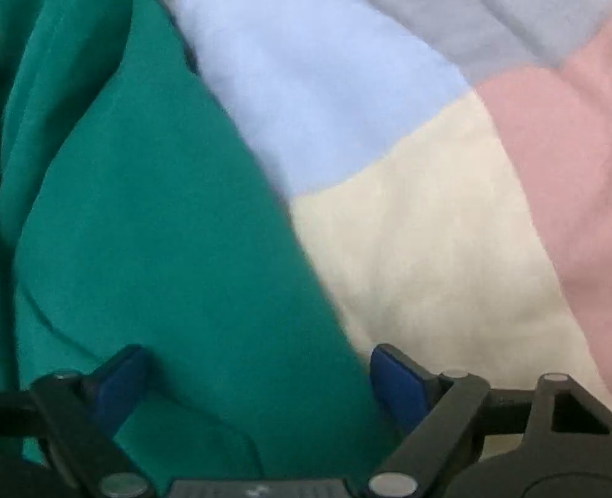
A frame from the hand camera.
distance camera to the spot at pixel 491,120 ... 0.164 m.
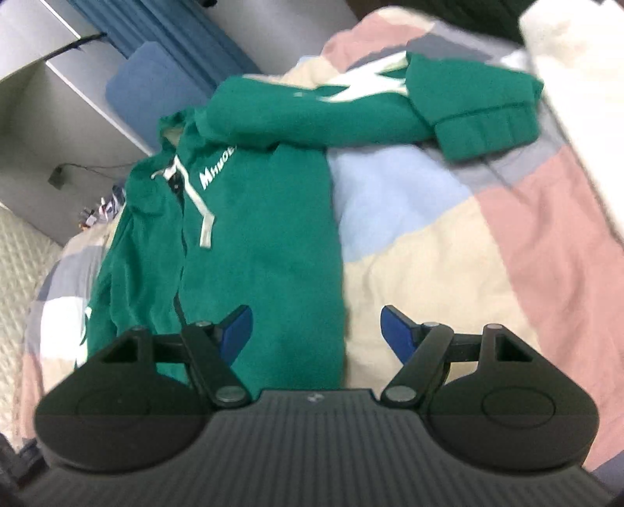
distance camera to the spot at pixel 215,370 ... 0.063 m.
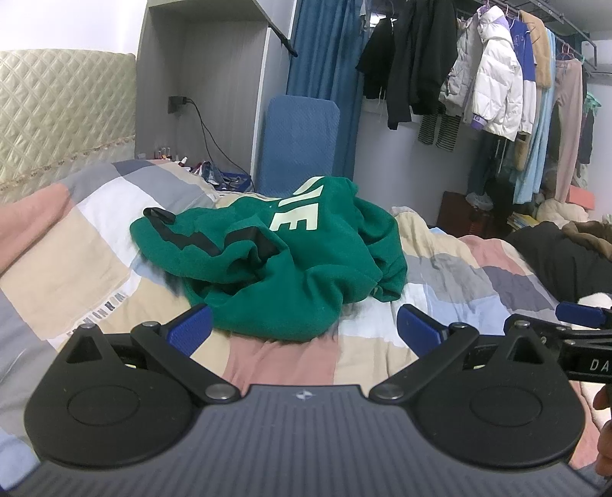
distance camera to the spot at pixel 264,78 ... 1.255 m.
